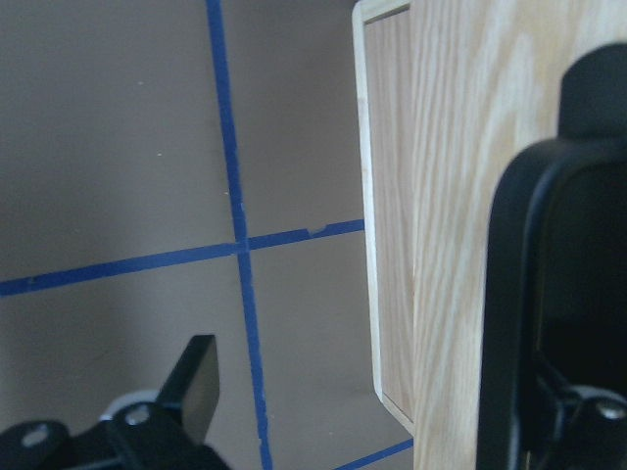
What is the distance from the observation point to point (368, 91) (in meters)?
0.34

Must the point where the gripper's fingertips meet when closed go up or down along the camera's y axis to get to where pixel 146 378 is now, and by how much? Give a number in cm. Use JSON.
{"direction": "down", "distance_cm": 6.8}

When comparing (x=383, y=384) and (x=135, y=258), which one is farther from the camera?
(x=383, y=384)

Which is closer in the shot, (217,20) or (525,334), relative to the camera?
(525,334)

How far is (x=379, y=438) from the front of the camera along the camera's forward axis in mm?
443

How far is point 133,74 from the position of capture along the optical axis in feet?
0.94

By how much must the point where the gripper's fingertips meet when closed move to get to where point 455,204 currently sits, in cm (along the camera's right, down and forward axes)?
(5.2, -5.3, 5.9)

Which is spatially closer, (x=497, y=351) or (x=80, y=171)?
(x=497, y=351)

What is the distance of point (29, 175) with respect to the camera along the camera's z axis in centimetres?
27.8

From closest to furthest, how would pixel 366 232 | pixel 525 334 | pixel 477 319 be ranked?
1. pixel 525 334
2. pixel 477 319
3. pixel 366 232

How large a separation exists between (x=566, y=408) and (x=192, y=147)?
27.1 cm

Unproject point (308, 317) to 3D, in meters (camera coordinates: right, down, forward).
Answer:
(-0.011, 0.070, 0.380)

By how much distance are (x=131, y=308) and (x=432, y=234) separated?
0.21 m

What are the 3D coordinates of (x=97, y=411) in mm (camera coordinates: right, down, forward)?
(-161, 128, 328)

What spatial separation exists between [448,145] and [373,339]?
0.23 metres

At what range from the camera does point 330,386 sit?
0.41 metres

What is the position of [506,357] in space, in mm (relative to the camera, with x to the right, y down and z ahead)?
(53, 36, 131)

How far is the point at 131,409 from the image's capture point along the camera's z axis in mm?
100

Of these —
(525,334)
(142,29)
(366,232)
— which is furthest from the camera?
(366,232)

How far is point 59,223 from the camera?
29.1 centimetres

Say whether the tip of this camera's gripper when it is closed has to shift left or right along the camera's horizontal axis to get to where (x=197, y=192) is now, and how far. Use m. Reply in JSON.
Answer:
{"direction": "left", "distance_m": 0.098}

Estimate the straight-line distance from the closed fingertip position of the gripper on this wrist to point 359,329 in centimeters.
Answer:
25.0

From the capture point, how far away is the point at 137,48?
286 millimetres

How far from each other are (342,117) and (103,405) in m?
0.28

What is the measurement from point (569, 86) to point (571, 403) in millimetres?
101

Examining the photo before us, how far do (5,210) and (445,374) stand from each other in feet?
0.90

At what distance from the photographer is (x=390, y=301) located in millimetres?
366
